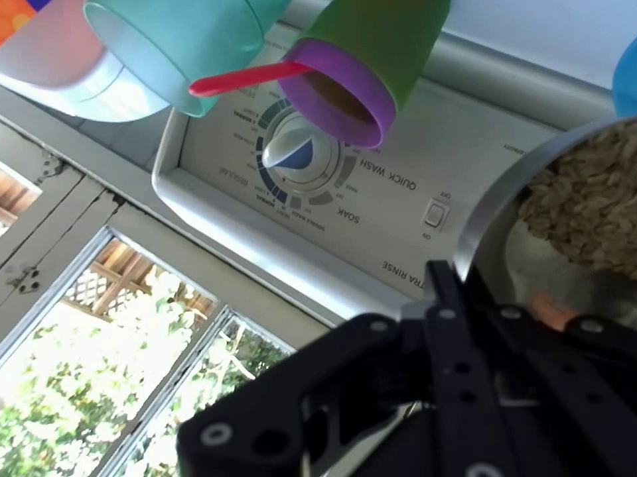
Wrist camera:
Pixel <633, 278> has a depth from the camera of 18.6 cm.
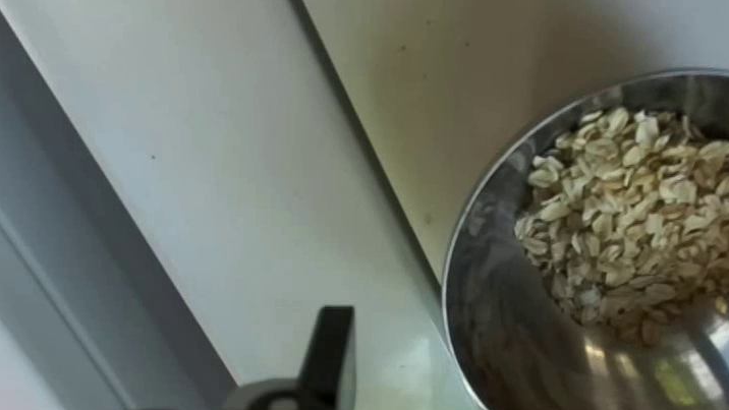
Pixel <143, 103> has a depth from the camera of 25.6 cm.
